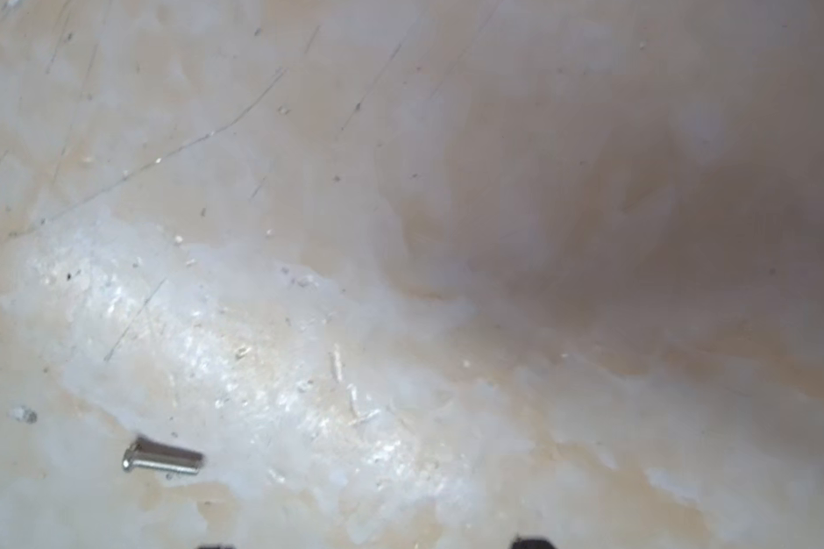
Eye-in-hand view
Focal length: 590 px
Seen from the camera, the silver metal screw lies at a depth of seven inches.
